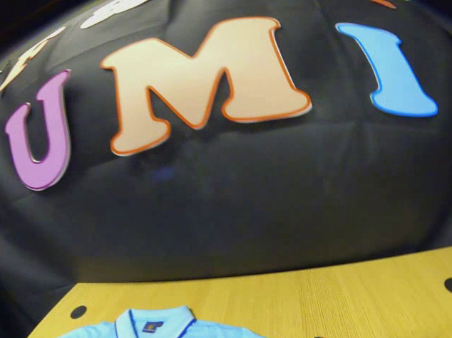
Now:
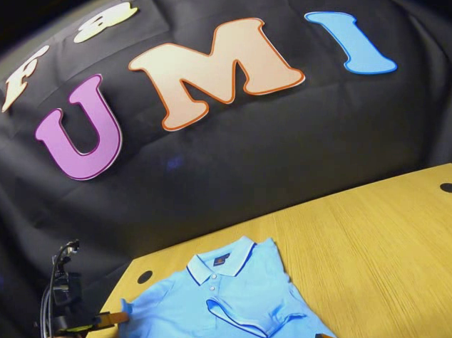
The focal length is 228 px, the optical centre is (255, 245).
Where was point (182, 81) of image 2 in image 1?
[148, 89]
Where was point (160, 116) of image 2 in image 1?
[112, 133]
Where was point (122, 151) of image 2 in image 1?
[68, 168]
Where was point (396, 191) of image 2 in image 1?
[389, 281]
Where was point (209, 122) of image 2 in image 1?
[169, 150]
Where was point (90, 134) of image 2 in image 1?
[44, 139]
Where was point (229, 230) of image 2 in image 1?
[176, 287]
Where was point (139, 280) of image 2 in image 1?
[72, 314]
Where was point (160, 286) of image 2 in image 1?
[86, 332]
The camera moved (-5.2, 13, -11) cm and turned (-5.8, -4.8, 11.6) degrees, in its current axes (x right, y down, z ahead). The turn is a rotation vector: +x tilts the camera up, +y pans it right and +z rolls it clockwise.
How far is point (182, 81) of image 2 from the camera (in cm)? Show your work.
In image 1: (148, 89)
Lens distortion: too large to triangulate
Depth by eye ≈ 37.8 cm
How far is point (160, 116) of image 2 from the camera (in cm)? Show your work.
In image 1: (112, 133)
Lens distortion: too large to triangulate
Depth by eye ≈ 42.6 cm
